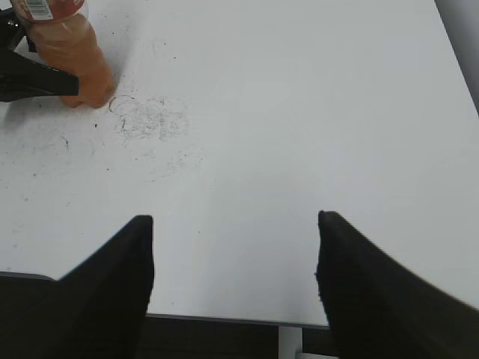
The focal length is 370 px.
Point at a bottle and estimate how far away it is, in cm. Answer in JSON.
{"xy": [60, 31], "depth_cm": 31.6}
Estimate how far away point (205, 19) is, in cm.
48.9
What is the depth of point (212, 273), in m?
0.311
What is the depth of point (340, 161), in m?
0.377
